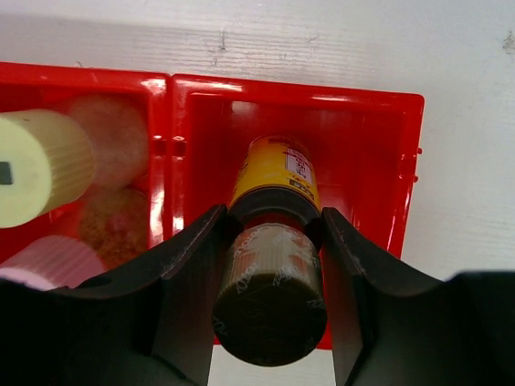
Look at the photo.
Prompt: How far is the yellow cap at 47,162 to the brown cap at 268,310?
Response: 110 mm

